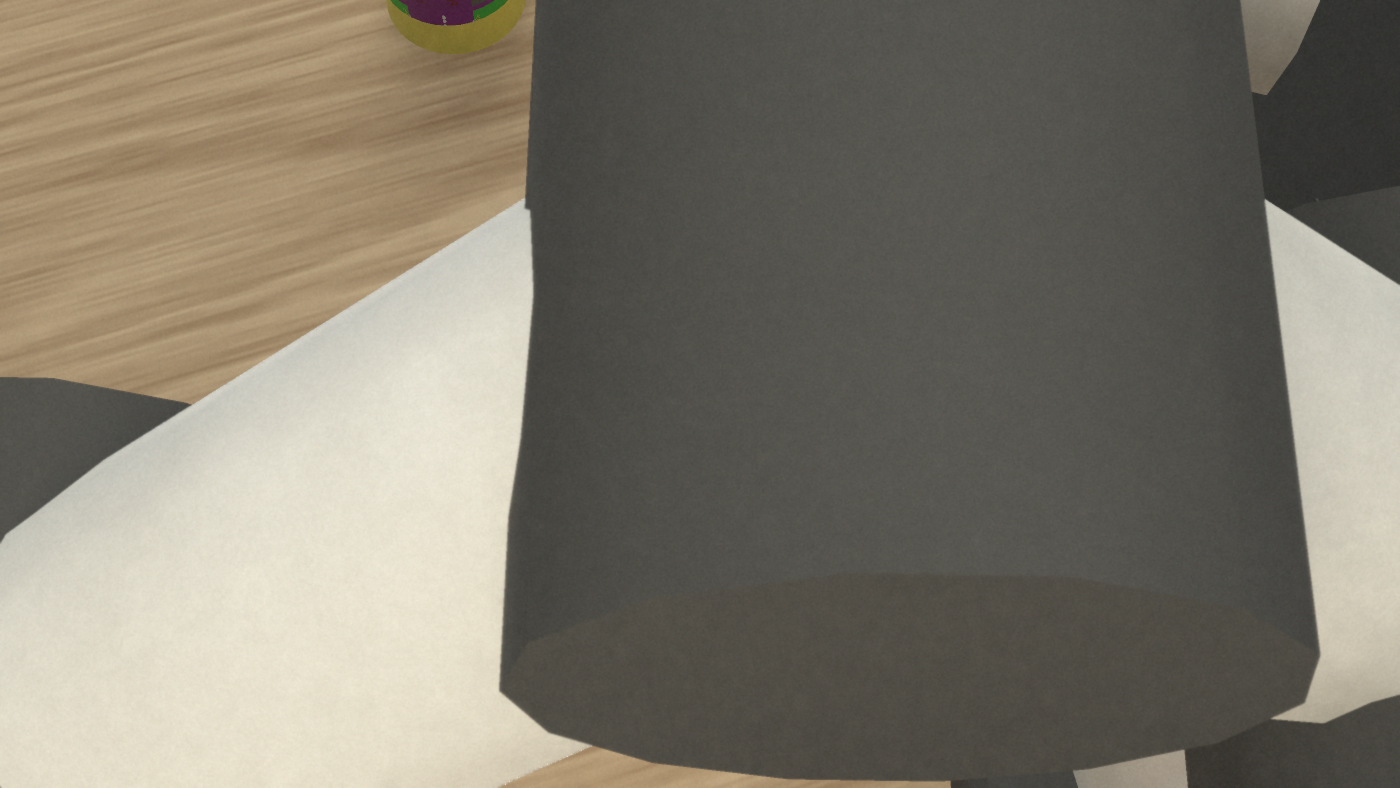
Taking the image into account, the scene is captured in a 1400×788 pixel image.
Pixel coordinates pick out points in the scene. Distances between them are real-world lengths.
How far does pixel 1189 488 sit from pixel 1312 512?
5.9 cm

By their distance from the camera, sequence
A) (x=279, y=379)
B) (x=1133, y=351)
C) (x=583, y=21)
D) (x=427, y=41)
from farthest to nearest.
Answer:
1. (x=427, y=41)
2. (x=279, y=379)
3. (x=583, y=21)
4. (x=1133, y=351)

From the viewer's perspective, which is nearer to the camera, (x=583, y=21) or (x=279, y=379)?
(x=583, y=21)

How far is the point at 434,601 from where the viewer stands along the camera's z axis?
0.227 metres

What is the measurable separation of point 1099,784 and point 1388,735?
0.543ft

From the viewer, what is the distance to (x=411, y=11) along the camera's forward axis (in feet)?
1.823

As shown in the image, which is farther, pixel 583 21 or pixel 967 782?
pixel 967 782

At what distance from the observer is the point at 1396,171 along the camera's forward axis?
1.830 ft

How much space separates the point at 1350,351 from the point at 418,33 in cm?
37.9

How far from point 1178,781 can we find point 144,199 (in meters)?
0.335

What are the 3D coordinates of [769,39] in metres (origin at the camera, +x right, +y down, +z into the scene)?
(0.007, -0.037, 0.199)

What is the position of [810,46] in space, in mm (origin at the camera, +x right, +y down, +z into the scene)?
(11, -36, 196)

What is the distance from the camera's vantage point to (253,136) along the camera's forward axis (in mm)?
560

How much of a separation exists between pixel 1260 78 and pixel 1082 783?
6.91 inches

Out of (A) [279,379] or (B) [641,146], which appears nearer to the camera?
(B) [641,146]

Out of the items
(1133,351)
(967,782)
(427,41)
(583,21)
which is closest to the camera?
(1133,351)

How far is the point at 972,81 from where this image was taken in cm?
19.3

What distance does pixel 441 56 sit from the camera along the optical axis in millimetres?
571

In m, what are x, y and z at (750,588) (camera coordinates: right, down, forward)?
(0.005, 0.018, 0.177)

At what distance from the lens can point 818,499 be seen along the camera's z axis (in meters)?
0.176

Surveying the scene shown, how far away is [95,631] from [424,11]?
1.092 feet

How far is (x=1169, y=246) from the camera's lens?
19.4 cm

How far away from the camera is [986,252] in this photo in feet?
0.609
